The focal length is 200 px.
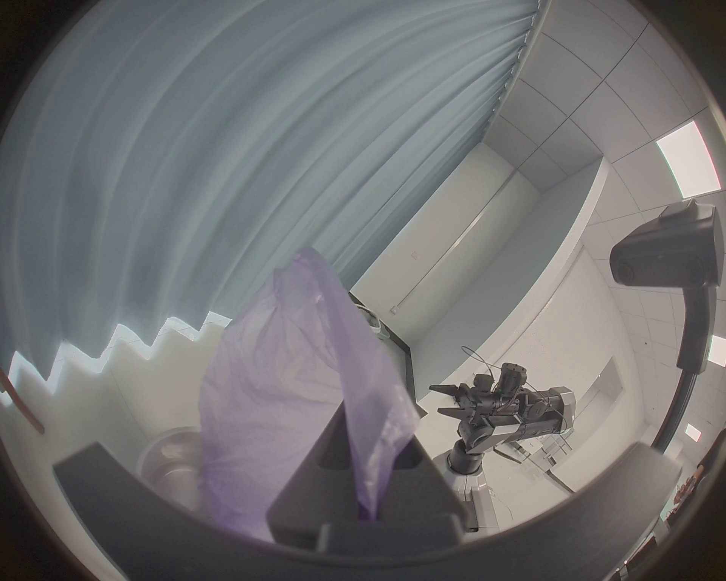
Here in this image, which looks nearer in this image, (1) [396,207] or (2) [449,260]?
(1) [396,207]

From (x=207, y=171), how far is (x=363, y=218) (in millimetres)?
964

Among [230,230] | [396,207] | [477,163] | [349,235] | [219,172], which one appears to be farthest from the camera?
[477,163]

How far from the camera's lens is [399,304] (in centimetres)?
232.9

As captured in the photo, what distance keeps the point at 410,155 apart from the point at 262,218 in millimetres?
922

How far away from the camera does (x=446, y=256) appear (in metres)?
2.166

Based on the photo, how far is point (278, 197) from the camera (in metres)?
0.498

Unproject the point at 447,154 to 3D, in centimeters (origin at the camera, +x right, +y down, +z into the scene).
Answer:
(73.2, -117.7, 139.2)

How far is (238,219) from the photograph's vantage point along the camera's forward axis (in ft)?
1.634

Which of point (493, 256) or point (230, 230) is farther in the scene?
point (493, 256)

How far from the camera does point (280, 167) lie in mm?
464

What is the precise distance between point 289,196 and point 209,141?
0.360 meters

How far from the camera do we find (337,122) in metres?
0.449

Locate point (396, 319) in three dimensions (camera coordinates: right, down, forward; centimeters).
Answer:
(41.4, 34.7, 235.2)

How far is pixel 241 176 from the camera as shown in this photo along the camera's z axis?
0.433 m

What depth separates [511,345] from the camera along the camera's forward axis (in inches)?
73.90

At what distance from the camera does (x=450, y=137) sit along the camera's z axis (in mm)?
1164

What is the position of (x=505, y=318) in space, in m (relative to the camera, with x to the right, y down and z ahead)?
(0.948, 0.179, 1.117)

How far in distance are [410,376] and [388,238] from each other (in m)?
1.408

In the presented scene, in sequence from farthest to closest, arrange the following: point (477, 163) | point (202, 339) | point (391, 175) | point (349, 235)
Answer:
point (477, 163), point (349, 235), point (391, 175), point (202, 339)

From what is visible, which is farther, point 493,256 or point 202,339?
point 493,256

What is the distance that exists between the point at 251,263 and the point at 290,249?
0.197 metres

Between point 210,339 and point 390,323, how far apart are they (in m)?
1.971
